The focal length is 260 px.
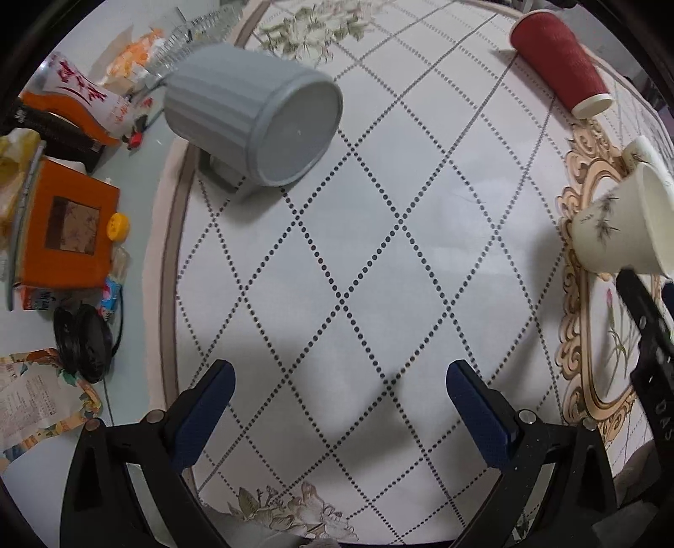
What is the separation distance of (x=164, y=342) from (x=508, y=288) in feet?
0.84

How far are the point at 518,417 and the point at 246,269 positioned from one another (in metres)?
0.17

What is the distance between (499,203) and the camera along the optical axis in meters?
0.15

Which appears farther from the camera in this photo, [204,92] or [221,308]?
[221,308]

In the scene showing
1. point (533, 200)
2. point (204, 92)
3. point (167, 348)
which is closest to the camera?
point (204, 92)

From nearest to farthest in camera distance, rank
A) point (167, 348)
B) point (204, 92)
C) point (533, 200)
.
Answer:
point (204, 92), point (533, 200), point (167, 348)

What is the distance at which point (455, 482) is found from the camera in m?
0.14

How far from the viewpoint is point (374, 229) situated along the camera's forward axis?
15.5 cm

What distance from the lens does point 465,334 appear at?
0.14 m

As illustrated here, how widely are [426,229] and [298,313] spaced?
3.73 inches

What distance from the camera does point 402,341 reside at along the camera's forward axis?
15.0 cm

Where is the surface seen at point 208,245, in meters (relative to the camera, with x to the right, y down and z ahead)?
(-0.095, -0.029, 0.170)

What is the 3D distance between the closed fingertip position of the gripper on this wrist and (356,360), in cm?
2.7

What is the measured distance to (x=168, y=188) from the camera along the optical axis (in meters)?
0.18

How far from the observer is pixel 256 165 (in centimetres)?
11.5

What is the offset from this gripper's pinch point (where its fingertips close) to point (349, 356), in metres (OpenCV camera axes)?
(0.007, 0.008, 0.023)

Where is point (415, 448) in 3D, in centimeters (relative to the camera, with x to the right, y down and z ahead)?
(5.1, 11.0, 14.4)

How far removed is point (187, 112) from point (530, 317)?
0.808ft

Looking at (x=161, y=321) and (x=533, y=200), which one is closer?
(x=533, y=200)

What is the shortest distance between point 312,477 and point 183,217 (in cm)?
22.1

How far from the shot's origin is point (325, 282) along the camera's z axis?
157 mm

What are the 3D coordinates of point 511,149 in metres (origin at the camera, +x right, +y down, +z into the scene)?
(0.132, -0.104, 0.145)

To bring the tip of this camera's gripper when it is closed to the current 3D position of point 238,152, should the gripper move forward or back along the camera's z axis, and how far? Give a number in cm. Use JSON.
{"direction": "back", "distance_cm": 2.6}

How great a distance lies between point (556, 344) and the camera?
134 millimetres

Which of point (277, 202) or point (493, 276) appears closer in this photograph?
point (493, 276)

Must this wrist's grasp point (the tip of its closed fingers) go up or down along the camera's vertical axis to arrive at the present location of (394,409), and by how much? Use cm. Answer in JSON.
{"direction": "down", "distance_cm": 4.3}

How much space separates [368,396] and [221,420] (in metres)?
0.11
